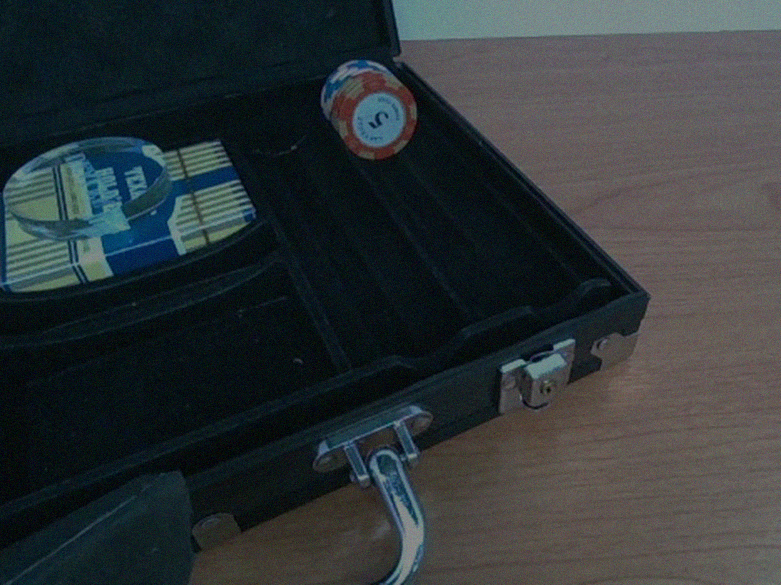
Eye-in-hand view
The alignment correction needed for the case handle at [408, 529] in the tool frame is 22mm to the left and 60mm down.
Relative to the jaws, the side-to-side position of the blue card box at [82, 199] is 160mm to the left.
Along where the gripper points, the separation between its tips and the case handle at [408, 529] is 58mm.
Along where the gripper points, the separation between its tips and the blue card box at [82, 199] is 170mm.
